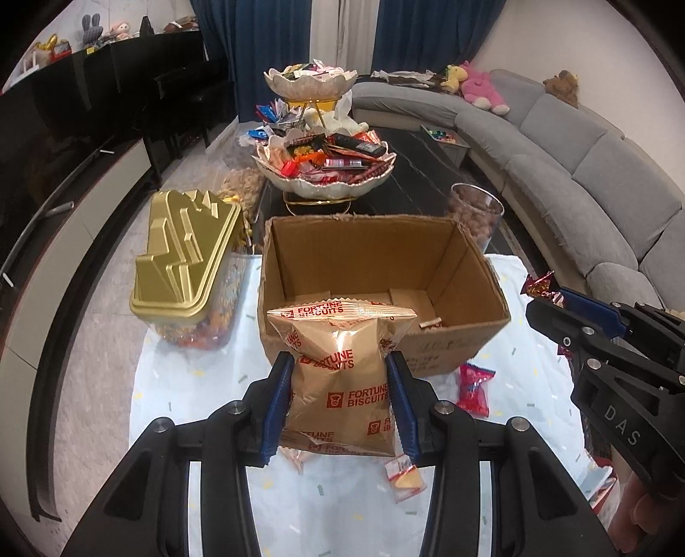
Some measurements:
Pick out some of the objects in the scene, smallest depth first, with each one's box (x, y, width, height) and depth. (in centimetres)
plastic container gold lid: [130, 190, 113, 134], 27.6 cm
clear plastic jar: [447, 183, 57, 70], 33.9 cm
brown cardboard box: [258, 215, 252, 162], 36.2 cm
pink plush toy: [460, 61, 50, 55], 148.6 cm

